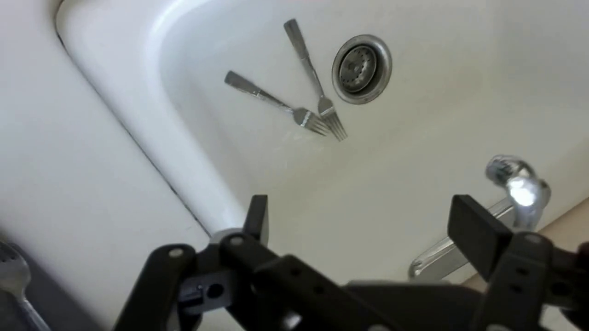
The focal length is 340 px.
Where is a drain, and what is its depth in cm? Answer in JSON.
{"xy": [361, 69], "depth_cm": 57.1}
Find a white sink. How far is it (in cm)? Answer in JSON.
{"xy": [115, 69], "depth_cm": 27.1}
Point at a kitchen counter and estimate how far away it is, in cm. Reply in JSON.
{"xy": [92, 183], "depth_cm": 31.1}
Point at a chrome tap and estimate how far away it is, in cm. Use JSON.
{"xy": [522, 191], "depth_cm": 25.8}
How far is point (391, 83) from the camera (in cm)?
59.1
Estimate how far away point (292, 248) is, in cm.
62.9
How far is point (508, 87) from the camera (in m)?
0.646
